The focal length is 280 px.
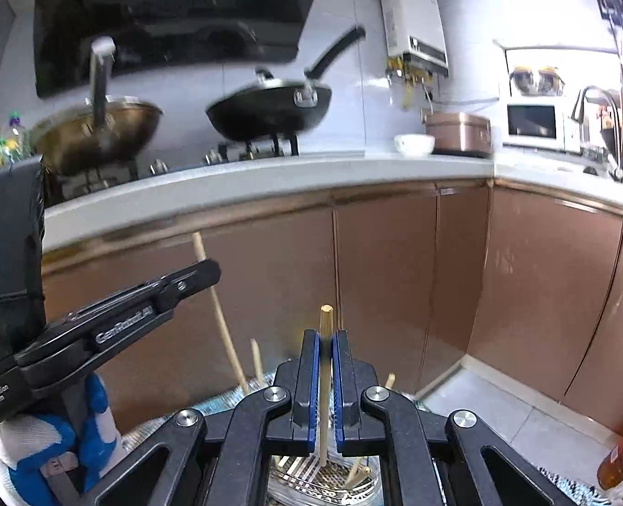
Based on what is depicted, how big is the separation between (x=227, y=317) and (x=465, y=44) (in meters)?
1.65

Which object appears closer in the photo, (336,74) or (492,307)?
(492,307)

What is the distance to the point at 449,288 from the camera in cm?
72.3

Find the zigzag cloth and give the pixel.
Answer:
[566,490]

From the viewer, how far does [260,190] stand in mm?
374

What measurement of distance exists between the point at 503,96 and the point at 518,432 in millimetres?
1430

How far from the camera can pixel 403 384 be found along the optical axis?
733mm

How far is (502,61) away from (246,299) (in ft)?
5.06

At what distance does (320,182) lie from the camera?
420mm

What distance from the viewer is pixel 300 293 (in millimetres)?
461

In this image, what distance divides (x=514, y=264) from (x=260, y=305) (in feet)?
2.51

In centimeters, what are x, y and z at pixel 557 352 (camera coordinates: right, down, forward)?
(76.7, 30.2, 59.1)

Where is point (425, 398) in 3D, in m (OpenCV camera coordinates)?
(0.405, 0.522, 0.858)

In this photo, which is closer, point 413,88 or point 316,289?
point 316,289

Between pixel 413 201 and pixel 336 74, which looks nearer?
pixel 413 201

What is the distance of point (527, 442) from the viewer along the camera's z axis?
1.781 feet

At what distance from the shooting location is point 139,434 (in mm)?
303

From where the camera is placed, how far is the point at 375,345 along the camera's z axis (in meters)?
0.60
